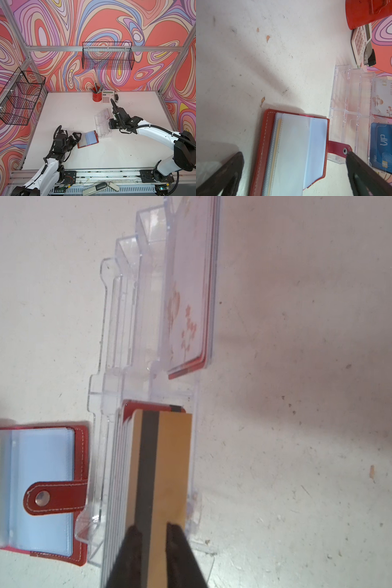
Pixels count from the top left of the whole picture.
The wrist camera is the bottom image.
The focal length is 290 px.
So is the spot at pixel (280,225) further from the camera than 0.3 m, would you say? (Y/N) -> N
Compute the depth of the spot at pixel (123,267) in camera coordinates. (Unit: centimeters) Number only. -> 24.0
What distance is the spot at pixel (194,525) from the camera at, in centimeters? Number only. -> 21.1
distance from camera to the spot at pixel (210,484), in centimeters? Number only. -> 21.2
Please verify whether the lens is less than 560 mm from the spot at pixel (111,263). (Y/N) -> Y
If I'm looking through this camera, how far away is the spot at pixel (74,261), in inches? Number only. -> 9.9
